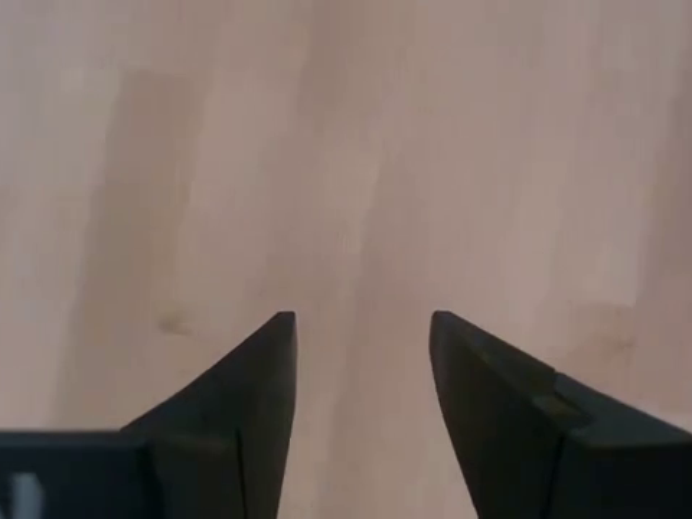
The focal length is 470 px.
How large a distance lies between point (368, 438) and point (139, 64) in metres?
0.226

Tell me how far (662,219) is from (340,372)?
184 millimetres

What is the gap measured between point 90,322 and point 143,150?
0.093m

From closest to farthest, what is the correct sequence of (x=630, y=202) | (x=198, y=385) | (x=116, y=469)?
(x=116, y=469) → (x=198, y=385) → (x=630, y=202)

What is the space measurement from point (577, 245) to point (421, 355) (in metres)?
0.098

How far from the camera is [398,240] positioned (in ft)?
0.792

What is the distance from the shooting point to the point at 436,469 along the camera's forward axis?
24.0 cm

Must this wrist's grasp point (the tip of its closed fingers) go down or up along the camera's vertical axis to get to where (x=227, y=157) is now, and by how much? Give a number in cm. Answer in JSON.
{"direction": "up", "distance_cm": 7.1}

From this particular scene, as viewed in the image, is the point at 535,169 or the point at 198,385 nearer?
the point at 198,385

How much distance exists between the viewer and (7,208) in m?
0.227

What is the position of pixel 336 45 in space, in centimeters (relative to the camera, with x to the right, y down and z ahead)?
(-0.5, -11.1, 24.1)

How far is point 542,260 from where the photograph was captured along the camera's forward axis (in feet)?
0.810

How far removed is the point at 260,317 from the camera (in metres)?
0.235

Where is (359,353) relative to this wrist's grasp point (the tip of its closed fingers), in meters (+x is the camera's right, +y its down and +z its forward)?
(0.005, 0.030, 0.129)

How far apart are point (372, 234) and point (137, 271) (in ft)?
0.401

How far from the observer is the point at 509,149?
24.7 cm

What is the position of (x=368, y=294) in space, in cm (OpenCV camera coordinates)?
(1.1, 1.8, 23.9)

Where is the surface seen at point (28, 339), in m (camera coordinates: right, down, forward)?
(-0.164, 0.041, 0.227)

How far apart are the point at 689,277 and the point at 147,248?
0.916 feet

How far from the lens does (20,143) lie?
0.227 m

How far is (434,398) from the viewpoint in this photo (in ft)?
0.790

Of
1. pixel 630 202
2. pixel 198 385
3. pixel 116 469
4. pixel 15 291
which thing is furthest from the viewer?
pixel 630 202

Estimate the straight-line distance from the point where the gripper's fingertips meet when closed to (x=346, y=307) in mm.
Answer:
129

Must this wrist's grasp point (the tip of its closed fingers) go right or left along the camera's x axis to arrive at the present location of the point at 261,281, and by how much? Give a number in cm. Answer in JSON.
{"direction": "left", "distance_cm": 4.5}

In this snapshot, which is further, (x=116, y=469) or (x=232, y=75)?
(x=232, y=75)

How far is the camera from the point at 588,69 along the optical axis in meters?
0.252
